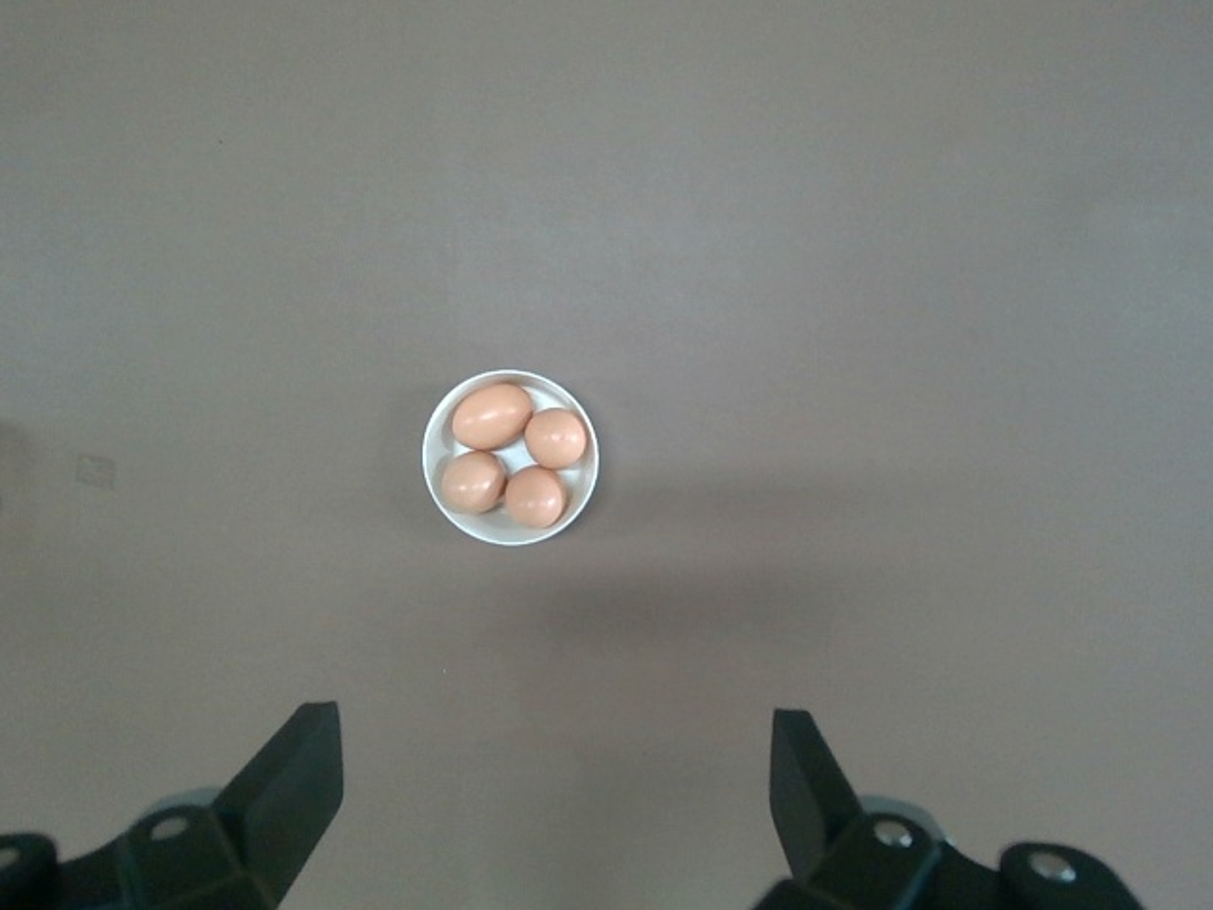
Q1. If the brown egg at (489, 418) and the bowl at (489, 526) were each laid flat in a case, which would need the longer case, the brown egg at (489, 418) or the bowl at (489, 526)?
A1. the bowl

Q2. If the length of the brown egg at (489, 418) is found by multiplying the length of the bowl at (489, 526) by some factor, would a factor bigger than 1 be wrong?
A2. yes

